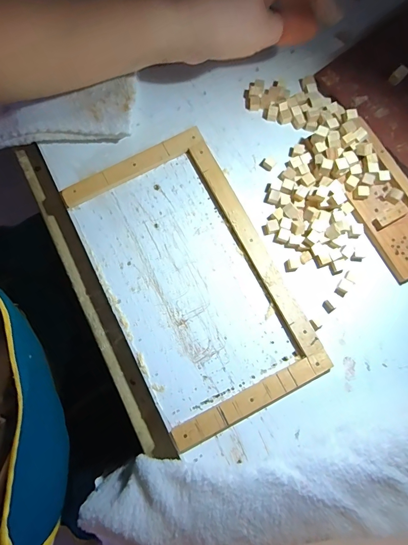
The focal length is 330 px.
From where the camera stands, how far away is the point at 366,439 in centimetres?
25.2

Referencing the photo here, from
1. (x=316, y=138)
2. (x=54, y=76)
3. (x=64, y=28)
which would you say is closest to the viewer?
(x=64, y=28)

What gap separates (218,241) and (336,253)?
0.366 ft

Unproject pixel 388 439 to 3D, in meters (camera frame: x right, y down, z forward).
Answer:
(0.139, 0.126, 0.251)

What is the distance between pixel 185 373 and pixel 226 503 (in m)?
0.10

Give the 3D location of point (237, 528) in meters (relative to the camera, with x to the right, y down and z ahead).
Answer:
(0.024, 0.189, 0.246)

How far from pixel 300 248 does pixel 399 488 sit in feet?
0.67

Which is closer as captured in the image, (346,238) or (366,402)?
(366,402)

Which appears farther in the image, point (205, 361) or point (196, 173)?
point (196, 173)

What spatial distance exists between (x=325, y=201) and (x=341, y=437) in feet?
0.67

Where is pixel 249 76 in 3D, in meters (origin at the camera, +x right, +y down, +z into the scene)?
(0.050, -0.215, 0.366)

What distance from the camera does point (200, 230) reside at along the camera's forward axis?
0.33 metres

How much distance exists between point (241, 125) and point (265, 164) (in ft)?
0.17

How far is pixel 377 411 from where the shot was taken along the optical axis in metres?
0.28

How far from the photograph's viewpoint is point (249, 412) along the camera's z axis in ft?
0.95

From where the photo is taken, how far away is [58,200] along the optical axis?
1.179ft

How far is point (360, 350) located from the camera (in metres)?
0.31

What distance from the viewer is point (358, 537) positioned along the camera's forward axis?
24.0cm

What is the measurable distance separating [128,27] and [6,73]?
0.333 ft

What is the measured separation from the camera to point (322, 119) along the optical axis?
334mm

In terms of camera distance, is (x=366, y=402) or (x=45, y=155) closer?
(x=366, y=402)

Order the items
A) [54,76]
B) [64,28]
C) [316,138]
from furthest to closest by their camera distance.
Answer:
[316,138], [54,76], [64,28]

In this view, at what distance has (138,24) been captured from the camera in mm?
255
